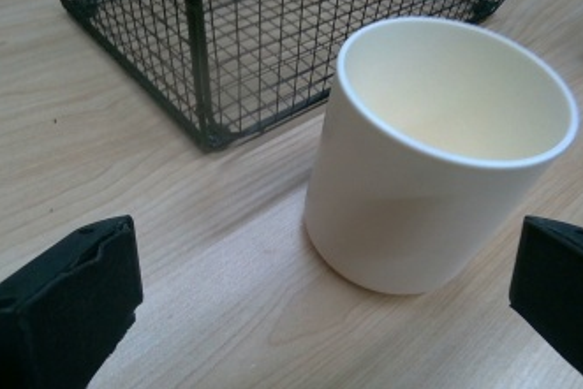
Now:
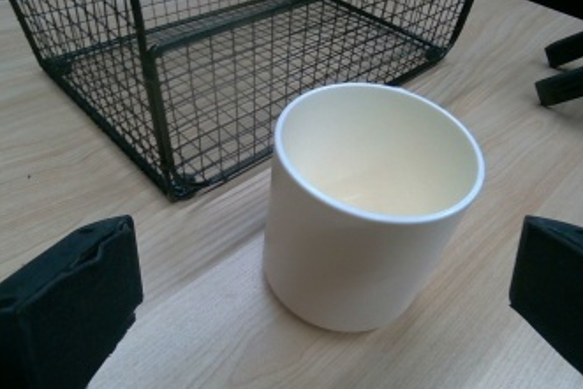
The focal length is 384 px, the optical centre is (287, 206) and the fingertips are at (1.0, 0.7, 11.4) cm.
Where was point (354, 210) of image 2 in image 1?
[433, 150]
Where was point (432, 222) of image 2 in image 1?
[520, 169]
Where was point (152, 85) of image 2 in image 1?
[195, 22]
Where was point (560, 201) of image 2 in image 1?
out of view
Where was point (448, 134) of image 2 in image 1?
[534, 79]
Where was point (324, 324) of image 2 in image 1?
[370, 286]
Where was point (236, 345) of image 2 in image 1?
[276, 303]
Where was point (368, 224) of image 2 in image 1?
[447, 167]
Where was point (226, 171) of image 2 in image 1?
[263, 122]
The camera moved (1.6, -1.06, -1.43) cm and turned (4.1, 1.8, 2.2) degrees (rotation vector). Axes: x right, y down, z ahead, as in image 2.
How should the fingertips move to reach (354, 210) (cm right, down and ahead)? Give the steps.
Match in image 1: (433, 150)
Lens distortion: small
Corrected for the turn = (433, 150) rotated by (-4.1, -1.8, -2.2) degrees = (417, 173)
Shift in x = 417 - 354 = 63 px
Pixels from centre = 417 - 287 = 130 px
Depth = (focal length * move right - pixels from centre * move ahead) / shift = (384 * 1.6 - 130 * (-1.43)) / 63 = (614.4 - (-185.9)) / 63 = 800.3 / 63 = 12.7 cm
Right of the camera = (x - centre x) * depth / focal length = (354 - 287) * 12.7 / 384 = 2.2 cm
Down from the camera = (y - centre y) * depth / focal length = (210 - 206) * 12.7 / 384 = 0.1 cm
Offset = (right, down, depth) - fingertips = (2.2, 0.1, 12.7) - (1.0, 0.7, 11.4) = (1.2, -0.6, 1.3) cm
Between the fingers? maybe
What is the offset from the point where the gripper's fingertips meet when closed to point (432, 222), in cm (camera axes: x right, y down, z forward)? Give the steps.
Match in image 1: (520, 169)
Lens distortion: small
Corrected for the turn = (520, 169) rotated by (-4.1, -1.8, -2.2) degrees = (502, 189)
Shift in x = 502 - 432 = 70 px
Pixels from centre = 502 - 287 = 215 px
Depth = (focal length * move right - pixels from centre * move ahead) / shift = (384 * 1.6 - 215 * (-1.43)) / 70 = (614.4 - (-307.45)) / 70 = 921.85 / 70 = 13.2 cm
Right of the camera = (x - centre x) * depth / focal length = (432 - 287) * 13.2 / 384 = 5.0 cm
Down from the camera = (y - centre y) * depth / focal length = (222 - 206) * 13.2 / 384 = 0.5 cm
Offset = (right, down, depth) - fingertips = (5.0, 0.5, 13.2) - (1.0, 0.7, 11.4) = (4.0, -0.2, 1.8) cm
Between the fingers? no
